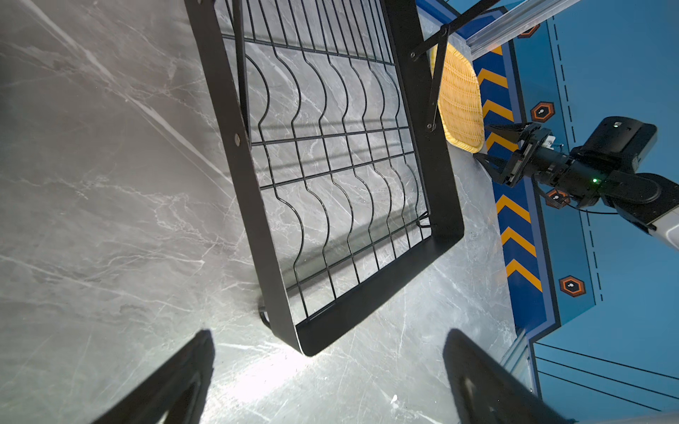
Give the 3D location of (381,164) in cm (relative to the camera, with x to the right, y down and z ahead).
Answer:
(7.0, -5.9, 34.2)

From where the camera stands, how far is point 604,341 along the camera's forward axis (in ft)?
1.733

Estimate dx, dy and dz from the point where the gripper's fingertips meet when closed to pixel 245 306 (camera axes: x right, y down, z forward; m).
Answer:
(-0.079, 0.033, 0.120)

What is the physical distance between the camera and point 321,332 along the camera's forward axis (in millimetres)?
197

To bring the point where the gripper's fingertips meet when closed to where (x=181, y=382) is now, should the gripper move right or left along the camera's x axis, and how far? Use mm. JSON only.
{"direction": "left", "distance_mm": 45}

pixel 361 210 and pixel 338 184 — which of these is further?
pixel 361 210

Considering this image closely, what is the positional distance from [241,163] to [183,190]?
65mm

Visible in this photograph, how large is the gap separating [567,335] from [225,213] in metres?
0.809

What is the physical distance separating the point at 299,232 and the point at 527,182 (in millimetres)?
645

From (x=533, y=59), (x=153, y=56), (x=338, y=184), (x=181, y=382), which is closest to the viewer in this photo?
(x=181, y=382)

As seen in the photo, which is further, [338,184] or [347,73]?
[347,73]

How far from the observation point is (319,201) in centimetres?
26.9

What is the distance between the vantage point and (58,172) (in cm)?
15.4

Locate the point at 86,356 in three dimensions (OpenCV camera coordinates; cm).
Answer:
(-15.9, 9.0, 15.4)

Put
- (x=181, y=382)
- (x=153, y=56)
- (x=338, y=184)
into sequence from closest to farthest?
(x=181, y=382) < (x=153, y=56) < (x=338, y=184)

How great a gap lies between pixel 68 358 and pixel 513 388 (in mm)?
236

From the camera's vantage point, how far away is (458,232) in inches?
13.58

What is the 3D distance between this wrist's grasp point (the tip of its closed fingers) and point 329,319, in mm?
130

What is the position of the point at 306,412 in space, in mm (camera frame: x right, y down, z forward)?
(-26, 193, 241)

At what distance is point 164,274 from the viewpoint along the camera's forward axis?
18.2cm

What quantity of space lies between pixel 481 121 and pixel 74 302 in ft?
2.241

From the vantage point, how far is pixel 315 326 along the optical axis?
20.9cm

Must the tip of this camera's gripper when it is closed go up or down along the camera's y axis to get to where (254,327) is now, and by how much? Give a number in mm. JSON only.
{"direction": "down", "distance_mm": 52}

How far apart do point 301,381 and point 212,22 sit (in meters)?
0.296

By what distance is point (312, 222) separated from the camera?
262 mm

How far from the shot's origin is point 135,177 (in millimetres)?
178

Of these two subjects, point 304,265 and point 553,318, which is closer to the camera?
point 304,265
